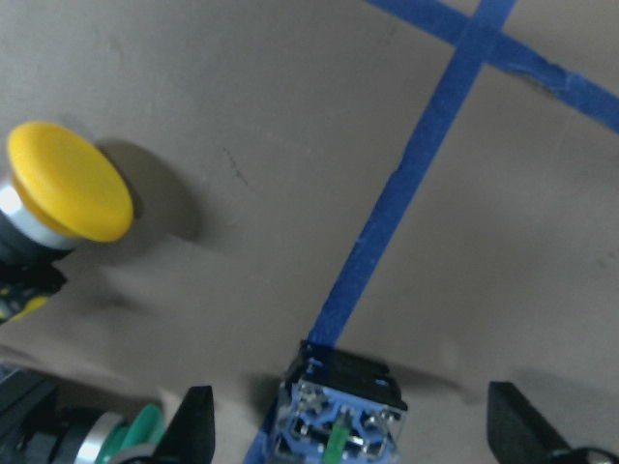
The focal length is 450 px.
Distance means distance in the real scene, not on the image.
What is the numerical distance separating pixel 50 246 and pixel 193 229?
0.138 feet

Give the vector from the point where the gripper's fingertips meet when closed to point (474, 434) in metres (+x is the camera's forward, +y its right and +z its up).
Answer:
(0.002, 0.046, -0.015)

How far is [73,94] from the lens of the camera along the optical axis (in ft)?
0.47

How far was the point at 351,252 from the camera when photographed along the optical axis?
0.15 m

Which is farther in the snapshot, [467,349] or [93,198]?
[467,349]

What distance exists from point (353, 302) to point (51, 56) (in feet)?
0.41

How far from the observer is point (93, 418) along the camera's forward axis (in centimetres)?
13.6

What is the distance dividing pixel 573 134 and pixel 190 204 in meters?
0.13

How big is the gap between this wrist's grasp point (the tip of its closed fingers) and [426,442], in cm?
3.4

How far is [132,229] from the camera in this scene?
0.490ft

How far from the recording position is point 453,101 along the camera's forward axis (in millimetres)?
144

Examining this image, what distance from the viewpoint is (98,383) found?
15.7cm

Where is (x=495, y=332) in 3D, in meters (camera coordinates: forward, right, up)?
(0.156, 0.064, -0.034)

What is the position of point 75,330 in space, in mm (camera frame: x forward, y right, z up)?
(154, -81, -33)

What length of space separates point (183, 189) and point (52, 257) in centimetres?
4.3

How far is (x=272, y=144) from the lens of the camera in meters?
0.14

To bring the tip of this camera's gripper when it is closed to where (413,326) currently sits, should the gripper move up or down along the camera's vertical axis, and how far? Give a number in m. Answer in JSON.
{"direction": "up", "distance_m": 0.025}

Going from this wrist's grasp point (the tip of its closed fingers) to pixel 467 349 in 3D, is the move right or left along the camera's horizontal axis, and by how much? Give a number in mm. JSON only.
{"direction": "right", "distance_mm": 42}

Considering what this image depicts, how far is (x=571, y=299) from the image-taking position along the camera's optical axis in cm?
15.5

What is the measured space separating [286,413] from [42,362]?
9.0 cm

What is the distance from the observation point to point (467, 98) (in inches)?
5.68

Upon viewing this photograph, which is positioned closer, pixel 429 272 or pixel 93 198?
pixel 93 198

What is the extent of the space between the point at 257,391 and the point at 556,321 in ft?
0.35

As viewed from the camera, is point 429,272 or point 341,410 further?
point 429,272

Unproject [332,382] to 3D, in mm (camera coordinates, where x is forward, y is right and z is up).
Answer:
(134, 6, -44)
